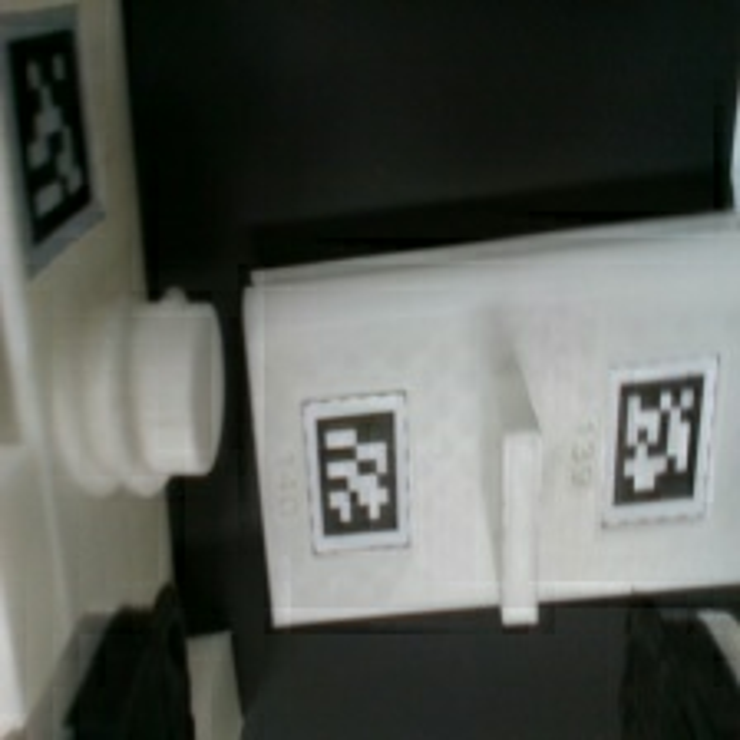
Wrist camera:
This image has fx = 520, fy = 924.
1. How far from the camera would you say point (219, 236) is?
Depth: 5.3 inches.
2. Which one is more in the foreground, point (550, 708) or point (368, 269)?
Point (368, 269).
3. Point (655, 120) and point (222, 457): which one is nearer to the camera?
Point (655, 120) is closer.
4. What's the camera's distance to point (715, 143)?
Roughly 5.0 inches.
5. What is the distance between point (219, 236) and point (550, 708), measured point to point?
I'd say 5.1 inches.
6. Straight-line distance, point (222, 457) to point (715, 143)?
5.4 inches or so.
7. If you stretched a string from point (655, 120) straight to point (523, 477), how long would it be?
Somewhere around 2.4 inches.
8. Tell me the distance from the viewpoint to point (523, 477).
It's roughly 4.4 inches from the lens.
